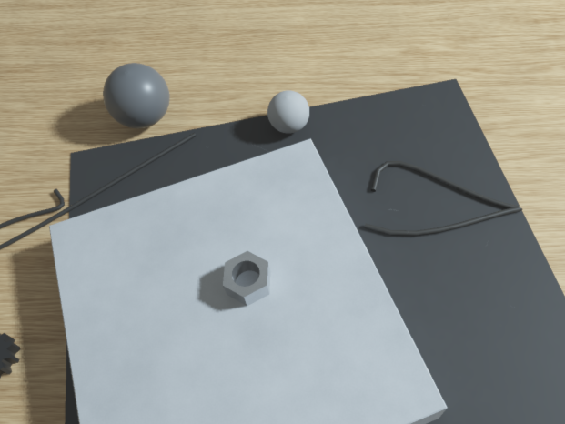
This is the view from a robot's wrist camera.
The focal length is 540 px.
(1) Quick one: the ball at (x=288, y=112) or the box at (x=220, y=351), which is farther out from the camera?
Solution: the ball
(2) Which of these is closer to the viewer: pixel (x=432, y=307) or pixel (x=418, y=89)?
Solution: pixel (x=432, y=307)
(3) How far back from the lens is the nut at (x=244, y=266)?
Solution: 40 cm
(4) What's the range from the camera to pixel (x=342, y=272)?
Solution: 41 cm
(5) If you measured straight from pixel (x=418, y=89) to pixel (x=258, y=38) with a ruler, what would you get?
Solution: 19 cm
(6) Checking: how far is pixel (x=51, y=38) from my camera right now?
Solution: 63 cm
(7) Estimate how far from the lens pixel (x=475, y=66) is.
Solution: 55 cm
